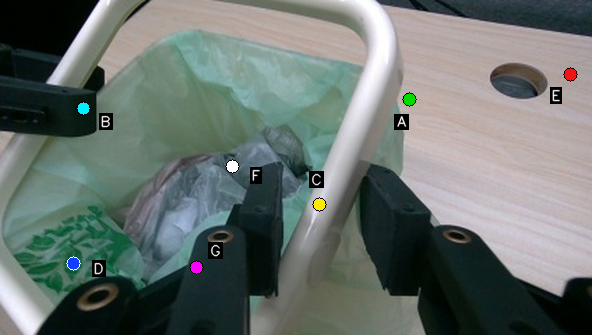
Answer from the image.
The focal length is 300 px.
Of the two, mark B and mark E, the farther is mark E.
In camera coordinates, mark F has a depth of 7.5 in.
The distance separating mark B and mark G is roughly 4.0 in.
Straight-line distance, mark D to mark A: 12.0 in.
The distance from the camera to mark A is 12.4 in.
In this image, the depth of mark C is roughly 3.5 in.
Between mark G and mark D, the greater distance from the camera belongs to mark D.
